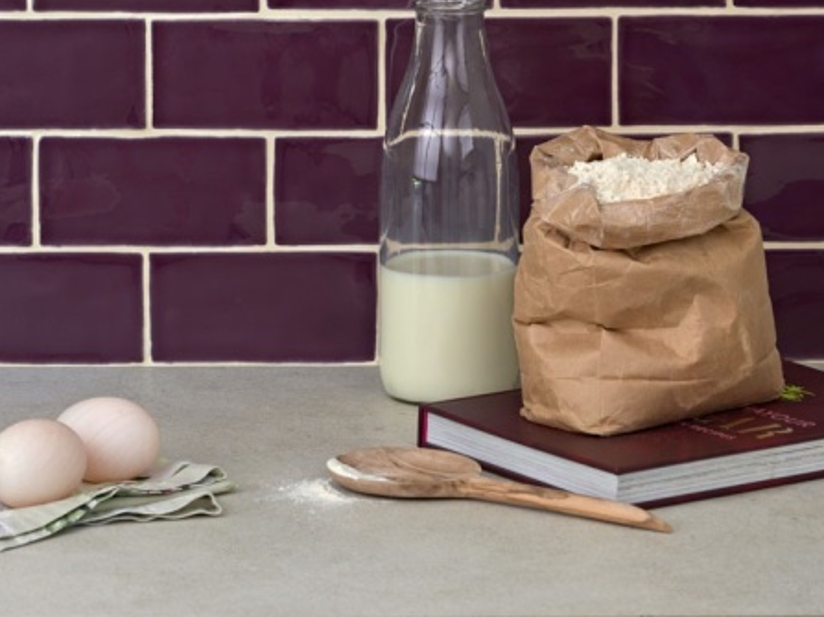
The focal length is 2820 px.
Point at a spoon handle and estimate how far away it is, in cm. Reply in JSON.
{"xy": [561, 501], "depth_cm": 155.6}
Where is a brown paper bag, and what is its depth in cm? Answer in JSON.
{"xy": [640, 295], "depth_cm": 164.2}
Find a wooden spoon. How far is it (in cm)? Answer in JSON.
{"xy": [467, 485], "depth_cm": 159.2}
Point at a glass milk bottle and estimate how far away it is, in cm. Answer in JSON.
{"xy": [448, 214], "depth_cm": 181.9}
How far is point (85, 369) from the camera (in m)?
1.935
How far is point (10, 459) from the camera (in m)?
1.550
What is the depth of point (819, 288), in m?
1.935
